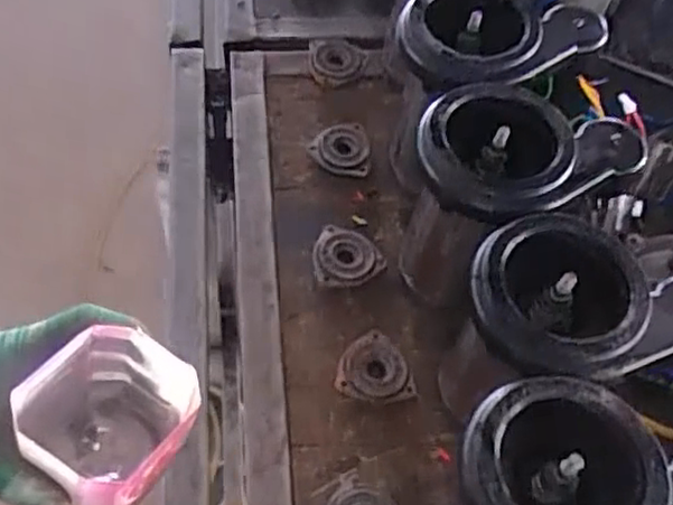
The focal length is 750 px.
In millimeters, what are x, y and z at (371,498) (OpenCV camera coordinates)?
(27, 194, 583)

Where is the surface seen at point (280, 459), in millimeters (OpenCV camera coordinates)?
(-46, 170, 605)

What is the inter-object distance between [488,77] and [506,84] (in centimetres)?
1.6

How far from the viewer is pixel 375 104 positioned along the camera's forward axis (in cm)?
77.9

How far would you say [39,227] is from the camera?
169.0cm

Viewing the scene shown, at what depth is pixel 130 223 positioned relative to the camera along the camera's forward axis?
1625mm

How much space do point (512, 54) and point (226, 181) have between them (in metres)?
0.49

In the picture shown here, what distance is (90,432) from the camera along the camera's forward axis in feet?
1.50

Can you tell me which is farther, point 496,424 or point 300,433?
point 300,433

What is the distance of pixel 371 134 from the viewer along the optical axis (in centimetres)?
77.9

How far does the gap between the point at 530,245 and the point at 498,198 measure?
0.161 ft

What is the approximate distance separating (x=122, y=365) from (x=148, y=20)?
0.88 metres

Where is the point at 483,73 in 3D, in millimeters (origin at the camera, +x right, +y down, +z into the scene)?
(116, -142, 612)

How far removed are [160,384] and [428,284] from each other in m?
0.32

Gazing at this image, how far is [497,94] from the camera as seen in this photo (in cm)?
59.3

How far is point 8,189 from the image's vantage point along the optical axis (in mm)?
1654

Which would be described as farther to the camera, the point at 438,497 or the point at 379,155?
the point at 379,155

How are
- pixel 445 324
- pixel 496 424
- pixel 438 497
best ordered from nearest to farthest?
pixel 496 424
pixel 438 497
pixel 445 324

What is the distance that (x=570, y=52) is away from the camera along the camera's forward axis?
24.88 inches

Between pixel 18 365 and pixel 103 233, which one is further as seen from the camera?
pixel 103 233

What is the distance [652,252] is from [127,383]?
0.46 meters

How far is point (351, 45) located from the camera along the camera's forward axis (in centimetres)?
86.0

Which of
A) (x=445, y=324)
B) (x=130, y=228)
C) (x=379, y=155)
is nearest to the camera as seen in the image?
(x=445, y=324)
